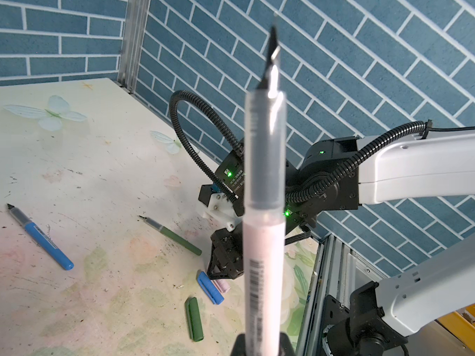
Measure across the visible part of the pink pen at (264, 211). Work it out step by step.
Real span ≈ 1.1 cm
Edge pixels: (245, 211), (283, 211)
Apparent span = 283 - 245 = 38 px
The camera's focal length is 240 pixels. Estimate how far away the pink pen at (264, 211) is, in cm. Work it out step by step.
Distance from the camera = focal length · real span / apparent span = 240 · 1.1 / 38 = 6.9 cm
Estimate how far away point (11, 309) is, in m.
0.27
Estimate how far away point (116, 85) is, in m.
0.62
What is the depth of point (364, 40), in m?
0.47
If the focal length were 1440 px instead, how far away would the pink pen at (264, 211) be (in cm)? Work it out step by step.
Distance from the camera = focal length · real span / apparent span = 1440 · 1.1 / 38 = 41.7 cm
